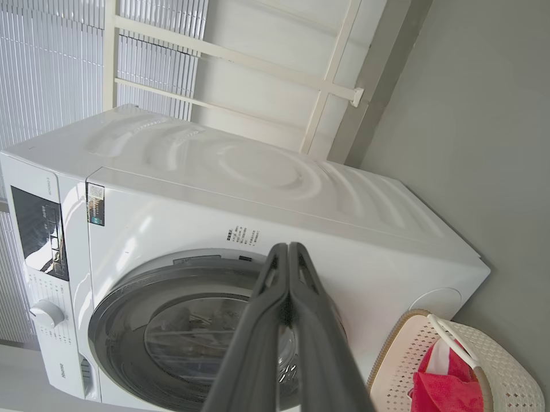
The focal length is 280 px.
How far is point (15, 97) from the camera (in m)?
1.242
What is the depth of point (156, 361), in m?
0.573
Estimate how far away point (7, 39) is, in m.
1.130
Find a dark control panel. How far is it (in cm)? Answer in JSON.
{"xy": [36, 229], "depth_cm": 41.9}
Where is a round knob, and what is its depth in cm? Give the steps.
Pixel: (46, 314)
Endpoints: (35, 302), (57, 324)
Size in pixels = √((57 - 35)² + (324 - 302)²) = 31 px
Actual size ≈ 5.3 cm
Distance from the camera = focal length × actual size / size in pixels = 280 × 5.3 / 31 = 47.9 cm
